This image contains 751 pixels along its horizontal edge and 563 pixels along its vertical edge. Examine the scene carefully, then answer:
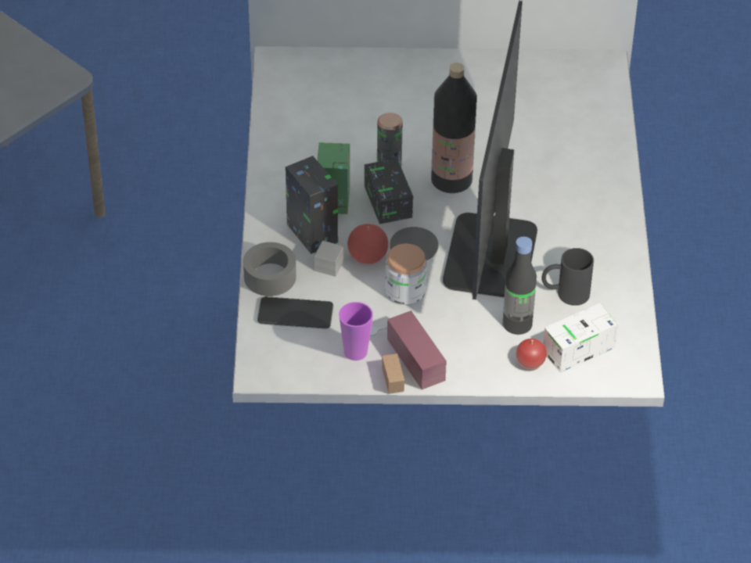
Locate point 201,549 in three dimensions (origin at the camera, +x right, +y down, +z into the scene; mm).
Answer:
(-391, 603, 5123)

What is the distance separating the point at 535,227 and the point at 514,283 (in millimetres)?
320

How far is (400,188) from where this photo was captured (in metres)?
4.68

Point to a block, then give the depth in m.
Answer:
(328,258), 4.572 m

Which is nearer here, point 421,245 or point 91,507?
point 421,245

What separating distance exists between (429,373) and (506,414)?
106.2 cm

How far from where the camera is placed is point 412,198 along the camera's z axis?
4.67m

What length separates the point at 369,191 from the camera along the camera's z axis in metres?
4.74

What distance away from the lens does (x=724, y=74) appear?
6245 millimetres

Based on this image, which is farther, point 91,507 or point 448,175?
point 91,507

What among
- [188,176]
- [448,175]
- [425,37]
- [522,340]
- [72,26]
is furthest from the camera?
[72,26]

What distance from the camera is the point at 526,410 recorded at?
17.752 ft

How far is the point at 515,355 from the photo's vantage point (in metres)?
4.42

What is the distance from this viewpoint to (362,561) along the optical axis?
16.742 feet

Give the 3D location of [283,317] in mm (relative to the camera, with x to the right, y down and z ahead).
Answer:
(-182, 71, 4513)

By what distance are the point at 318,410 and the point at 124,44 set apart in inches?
56.41

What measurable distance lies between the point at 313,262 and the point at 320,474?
808mm

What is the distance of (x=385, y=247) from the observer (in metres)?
4.59
